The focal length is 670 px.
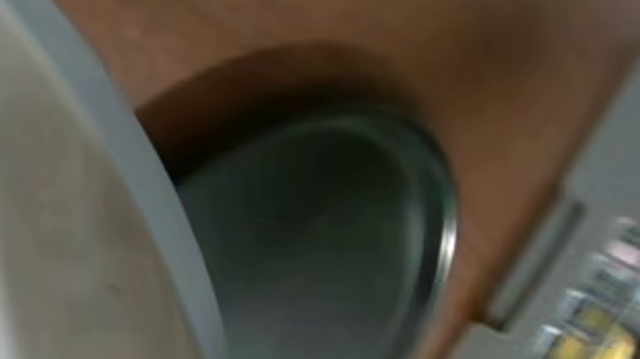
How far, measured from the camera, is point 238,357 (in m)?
0.395

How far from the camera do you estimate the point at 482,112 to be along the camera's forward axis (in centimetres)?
48.5

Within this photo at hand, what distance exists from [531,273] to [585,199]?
3.33 inches

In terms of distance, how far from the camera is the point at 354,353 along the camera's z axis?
503 mm

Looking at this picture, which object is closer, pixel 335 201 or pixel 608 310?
pixel 335 201

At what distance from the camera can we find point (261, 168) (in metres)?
0.329

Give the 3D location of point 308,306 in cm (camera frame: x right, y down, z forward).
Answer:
(-0.9, 8.1, 42.6)

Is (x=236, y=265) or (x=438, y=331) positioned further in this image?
(x=438, y=331)

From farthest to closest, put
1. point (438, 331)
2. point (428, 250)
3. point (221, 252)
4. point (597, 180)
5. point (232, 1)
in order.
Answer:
point (597, 180) > point (438, 331) > point (428, 250) > point (221, 252) > point (232, 1)

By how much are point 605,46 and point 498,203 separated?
0.161m

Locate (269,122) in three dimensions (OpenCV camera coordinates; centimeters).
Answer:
(-2.5, -2.7, 31.9)

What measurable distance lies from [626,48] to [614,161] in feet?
0.339

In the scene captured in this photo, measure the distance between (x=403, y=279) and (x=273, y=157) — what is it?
211 mm

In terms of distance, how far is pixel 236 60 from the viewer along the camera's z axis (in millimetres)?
293

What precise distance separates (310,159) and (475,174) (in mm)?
204

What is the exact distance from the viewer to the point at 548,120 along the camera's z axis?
22.75 inches

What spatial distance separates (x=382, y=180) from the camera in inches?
16.51

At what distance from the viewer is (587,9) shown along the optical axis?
21.16 inches

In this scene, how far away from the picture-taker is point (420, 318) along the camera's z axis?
536 millimetres

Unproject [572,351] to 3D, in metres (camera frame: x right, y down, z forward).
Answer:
(0.226, 0.157, 0.634)

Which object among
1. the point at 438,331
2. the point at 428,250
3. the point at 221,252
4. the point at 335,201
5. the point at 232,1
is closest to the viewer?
the point at 232,1

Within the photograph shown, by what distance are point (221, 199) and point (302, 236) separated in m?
0.079

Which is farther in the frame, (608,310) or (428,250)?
(608,310)
